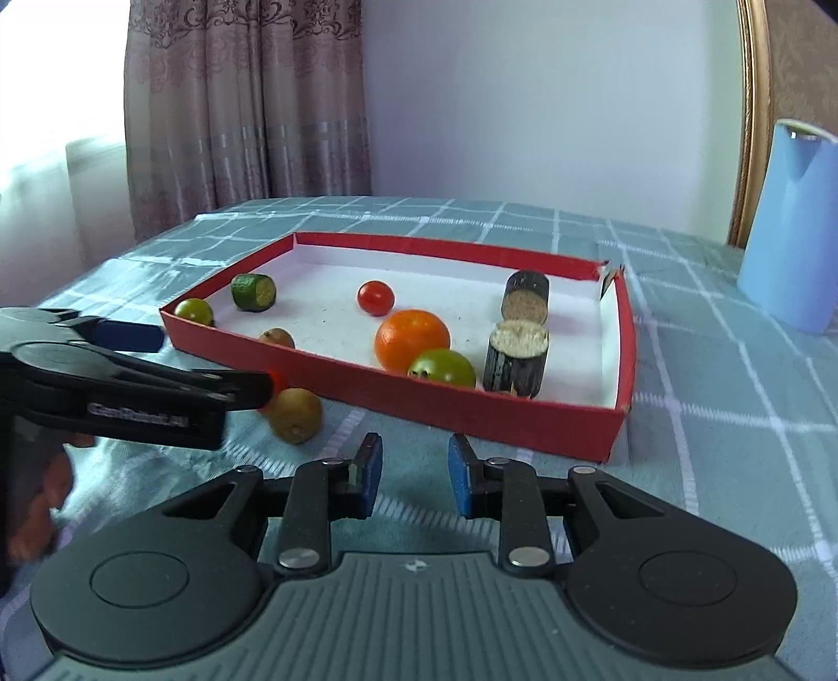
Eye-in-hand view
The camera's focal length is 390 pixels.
If the gripper traveled in a straight line from the camera to each object, which trip would be shorter, the red tomato located at (376, 299) or the brown fruit located at (295, 412)?
=> the brown fruit
If someone looks at a mirrored copy of this photo, which side, right or left, should they search for the tray located at (577, 412)?
=> left
